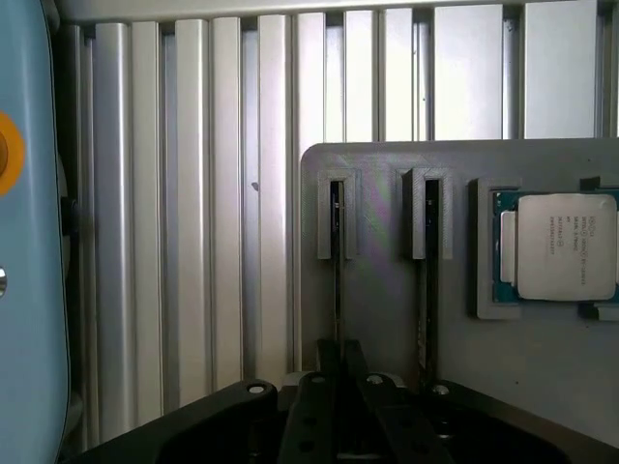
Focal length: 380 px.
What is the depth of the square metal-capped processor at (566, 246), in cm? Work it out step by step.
Physical size ≈ 4.2 cm
Opposite edges: (566, 193), (566, 300)
Apparent size = 300 − 193 = 107 px
Depth = focal length × physical size / apparent size = 380 × 4.2 / 107 = 14.9 cm
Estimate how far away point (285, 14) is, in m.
0.179
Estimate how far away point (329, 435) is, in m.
0.079
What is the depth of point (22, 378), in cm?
14.7
